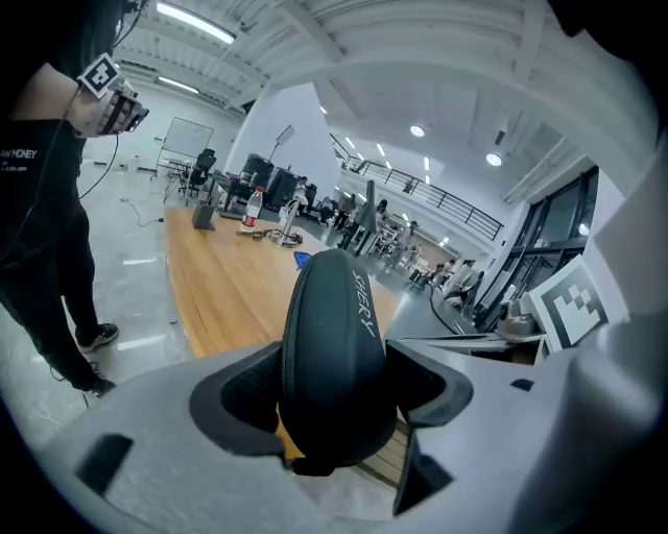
estimated 3D distance, the black oval zip-up hard case at (335, 343) to the surface at (301, 255) ... 0.70 meters
the surface at (460, 214) observed depth ... 4.91 meters
depth to the black oval zip-up hard case at (335, 343) ... 0.09 meters
camera range to the surface at (323, 221) ... 5.11 meters
the surface at (216, 245) observed depth ... 0.50 meters
